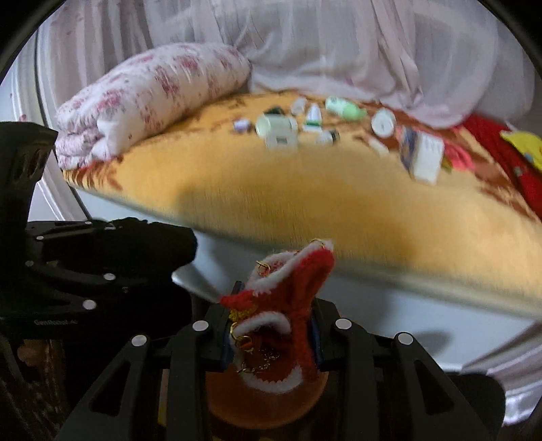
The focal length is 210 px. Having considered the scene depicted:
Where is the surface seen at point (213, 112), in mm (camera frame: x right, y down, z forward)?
(-164, -340, 485)

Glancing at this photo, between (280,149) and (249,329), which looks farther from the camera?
(280,149)

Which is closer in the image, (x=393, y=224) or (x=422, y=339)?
(x=393, y=224)

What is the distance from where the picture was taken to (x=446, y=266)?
135mm

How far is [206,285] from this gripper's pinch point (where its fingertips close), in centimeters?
41.9

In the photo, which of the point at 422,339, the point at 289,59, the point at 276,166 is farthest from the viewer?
the point at 289,59

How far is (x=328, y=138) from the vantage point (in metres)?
0.293

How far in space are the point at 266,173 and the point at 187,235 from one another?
10.0 centimetres

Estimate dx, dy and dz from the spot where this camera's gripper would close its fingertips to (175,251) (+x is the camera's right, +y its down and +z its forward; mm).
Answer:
(-70, -25, 7)

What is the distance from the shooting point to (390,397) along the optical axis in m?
0.050

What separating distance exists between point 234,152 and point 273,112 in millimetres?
215

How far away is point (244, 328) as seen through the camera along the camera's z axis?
0.267 ft

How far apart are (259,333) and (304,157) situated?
7.26 inches

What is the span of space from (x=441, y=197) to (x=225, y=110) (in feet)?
1.775

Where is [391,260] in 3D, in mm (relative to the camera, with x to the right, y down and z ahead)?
(103, 21, 159)

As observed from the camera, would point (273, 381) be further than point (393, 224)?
No

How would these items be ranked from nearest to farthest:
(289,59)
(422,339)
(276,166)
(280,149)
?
(276,166), (280,149), (422,339), (289,59)

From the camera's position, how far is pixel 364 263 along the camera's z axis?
17.6 cm

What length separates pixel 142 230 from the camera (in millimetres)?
122

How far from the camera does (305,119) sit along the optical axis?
0.397 m

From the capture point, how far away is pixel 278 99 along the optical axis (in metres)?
0.560

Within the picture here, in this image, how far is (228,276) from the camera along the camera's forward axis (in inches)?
15.79

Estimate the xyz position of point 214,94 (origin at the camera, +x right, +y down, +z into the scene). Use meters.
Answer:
(-0.192, -0.462, 0.546)

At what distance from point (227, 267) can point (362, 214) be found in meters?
0.270

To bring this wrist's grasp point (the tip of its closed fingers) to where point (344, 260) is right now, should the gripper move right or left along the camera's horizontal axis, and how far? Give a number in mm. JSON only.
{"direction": "right", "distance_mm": 64}

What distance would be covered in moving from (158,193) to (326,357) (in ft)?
0.895

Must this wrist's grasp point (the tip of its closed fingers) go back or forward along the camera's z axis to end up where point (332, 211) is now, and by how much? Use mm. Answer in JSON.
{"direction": "forward", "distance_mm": 42}
